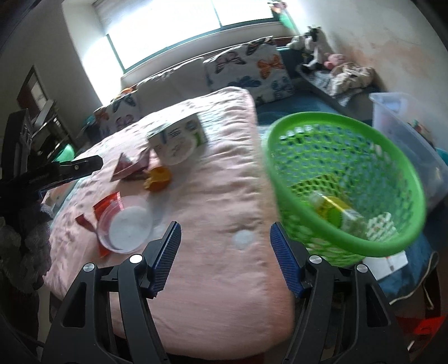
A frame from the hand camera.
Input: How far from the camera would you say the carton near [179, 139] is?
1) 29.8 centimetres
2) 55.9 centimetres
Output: 1
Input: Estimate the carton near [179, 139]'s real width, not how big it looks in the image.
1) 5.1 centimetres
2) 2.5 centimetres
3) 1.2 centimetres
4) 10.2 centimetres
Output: 4
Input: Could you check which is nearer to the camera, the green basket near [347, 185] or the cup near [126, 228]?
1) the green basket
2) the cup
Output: 2
